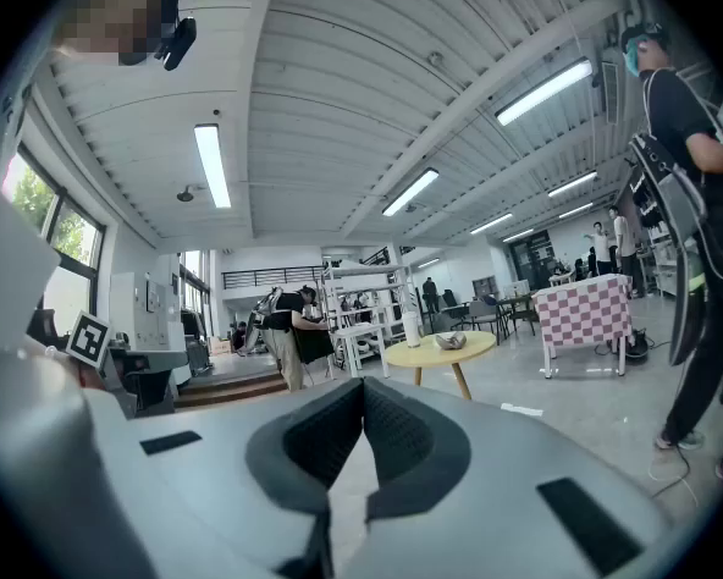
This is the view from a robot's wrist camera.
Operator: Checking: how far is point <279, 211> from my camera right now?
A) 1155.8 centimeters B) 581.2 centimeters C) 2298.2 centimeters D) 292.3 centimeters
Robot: D)
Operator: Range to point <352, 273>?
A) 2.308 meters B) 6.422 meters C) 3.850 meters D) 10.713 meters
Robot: C)
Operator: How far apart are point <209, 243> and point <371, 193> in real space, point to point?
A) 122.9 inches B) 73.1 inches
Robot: A)
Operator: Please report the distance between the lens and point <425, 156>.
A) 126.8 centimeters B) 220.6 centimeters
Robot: B)
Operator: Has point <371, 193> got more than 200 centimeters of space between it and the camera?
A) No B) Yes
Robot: B)
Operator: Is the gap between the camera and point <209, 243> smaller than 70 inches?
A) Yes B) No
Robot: B)
